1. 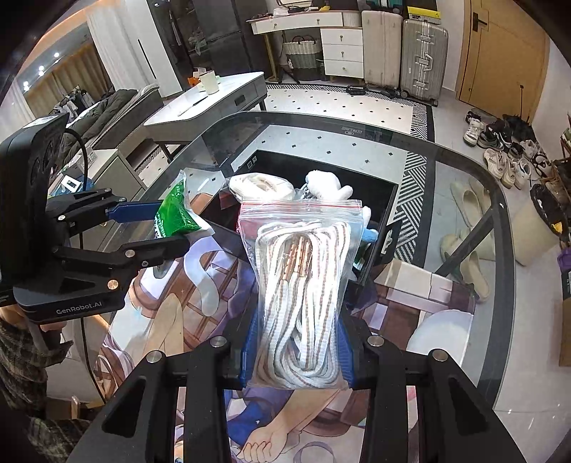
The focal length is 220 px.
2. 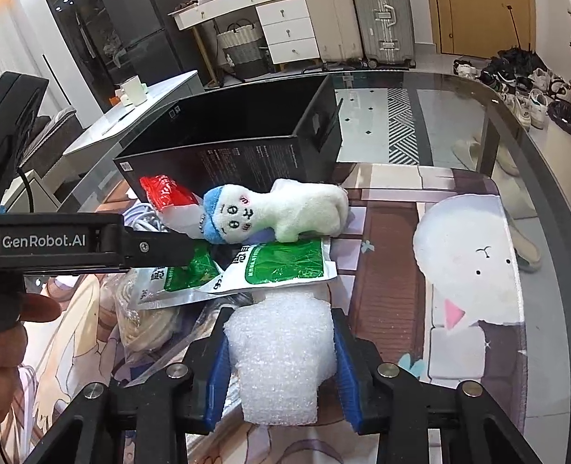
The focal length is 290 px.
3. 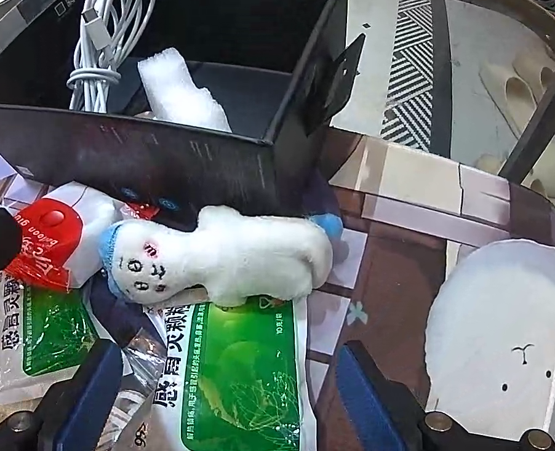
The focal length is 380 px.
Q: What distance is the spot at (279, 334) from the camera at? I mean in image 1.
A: 4 inches.
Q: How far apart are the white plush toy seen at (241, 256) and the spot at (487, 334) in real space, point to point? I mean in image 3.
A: 4 inches.
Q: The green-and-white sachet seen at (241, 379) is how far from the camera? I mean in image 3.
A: 5 inches.
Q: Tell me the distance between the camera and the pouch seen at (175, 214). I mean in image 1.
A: 6 inches.
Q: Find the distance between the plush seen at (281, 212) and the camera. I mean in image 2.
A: 7 inches.
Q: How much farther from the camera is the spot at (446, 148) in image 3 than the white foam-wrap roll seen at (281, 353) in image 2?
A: 24 inches.
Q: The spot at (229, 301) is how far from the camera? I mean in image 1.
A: 9 inches.
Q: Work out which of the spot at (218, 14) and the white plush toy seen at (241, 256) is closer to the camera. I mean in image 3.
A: The white plush toy seen at (241, 256).
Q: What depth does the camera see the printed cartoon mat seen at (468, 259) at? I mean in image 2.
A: 6 inches.
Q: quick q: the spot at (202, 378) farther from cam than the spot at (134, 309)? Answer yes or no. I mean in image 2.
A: No.
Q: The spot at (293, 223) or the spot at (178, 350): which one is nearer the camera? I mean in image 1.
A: The spot at (293, 223).
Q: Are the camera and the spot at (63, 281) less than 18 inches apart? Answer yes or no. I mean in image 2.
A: Yes.
